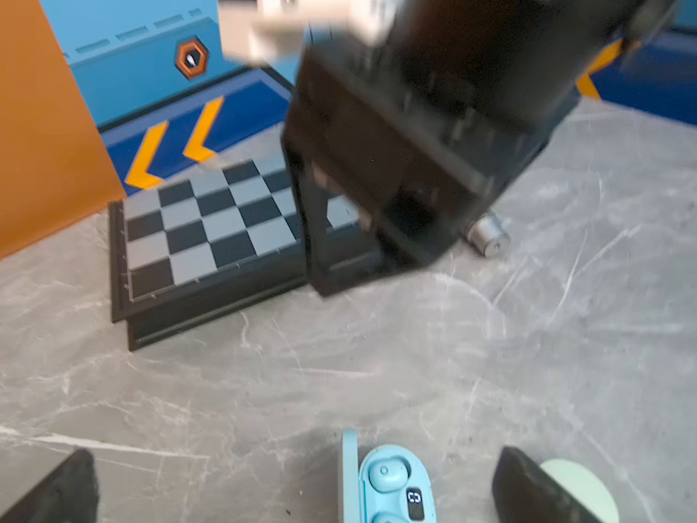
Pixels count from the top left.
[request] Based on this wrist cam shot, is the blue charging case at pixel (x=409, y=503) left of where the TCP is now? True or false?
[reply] false
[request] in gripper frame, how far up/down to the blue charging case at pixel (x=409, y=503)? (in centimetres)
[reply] down: 13.6 centimetres
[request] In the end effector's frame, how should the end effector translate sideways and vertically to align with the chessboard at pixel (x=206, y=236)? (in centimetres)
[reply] left: 7.7 centimetres / down: 8.0 centimetres
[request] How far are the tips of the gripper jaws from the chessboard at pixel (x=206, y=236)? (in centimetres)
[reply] 29.7 centimetres
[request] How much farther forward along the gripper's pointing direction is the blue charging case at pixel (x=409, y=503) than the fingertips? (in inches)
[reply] 3.1 inches
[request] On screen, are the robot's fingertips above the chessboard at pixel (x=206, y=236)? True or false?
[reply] false
